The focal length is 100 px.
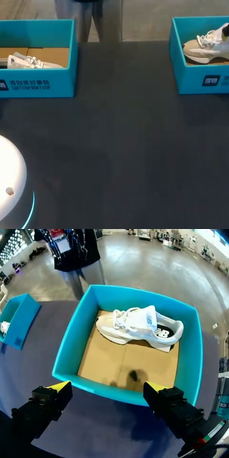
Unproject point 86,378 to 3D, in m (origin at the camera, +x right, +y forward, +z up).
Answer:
(-0.096, 0.325, -0.122)

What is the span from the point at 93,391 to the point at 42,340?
0.386 metres

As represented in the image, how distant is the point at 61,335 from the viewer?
0.394 meters

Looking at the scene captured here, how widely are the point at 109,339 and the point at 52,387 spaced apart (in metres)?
0.275

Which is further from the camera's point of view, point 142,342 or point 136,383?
point 142,342

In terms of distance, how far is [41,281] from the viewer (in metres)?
2.004

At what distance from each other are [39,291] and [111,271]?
1909 millimetres

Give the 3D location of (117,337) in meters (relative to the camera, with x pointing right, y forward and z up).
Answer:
(0.010, 0.325, 0.019)

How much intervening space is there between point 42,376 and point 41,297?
2.298 meters

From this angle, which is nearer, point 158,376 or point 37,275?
point 158,376

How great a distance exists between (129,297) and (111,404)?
36.5 cm

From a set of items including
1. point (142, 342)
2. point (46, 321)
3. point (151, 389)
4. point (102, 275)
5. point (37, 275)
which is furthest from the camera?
point (37, 275)

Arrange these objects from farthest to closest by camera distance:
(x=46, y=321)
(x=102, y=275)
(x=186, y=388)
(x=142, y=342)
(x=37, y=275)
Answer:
(x=37, y=275) → (x=102, y=275) → (x=46, y=321) → (x=142, y=342) → (x=186, y=388)

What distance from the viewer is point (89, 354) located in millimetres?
352

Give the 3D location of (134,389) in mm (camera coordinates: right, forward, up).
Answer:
(68, 306, -155)

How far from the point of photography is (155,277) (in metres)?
1.569

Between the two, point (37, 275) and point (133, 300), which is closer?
point (133, 300)

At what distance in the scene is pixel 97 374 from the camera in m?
0.329

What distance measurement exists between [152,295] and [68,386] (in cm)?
31.0

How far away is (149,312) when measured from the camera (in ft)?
0.759

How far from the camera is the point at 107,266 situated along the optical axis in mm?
1790

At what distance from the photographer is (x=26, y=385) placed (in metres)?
0.324

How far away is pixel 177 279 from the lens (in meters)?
1.557
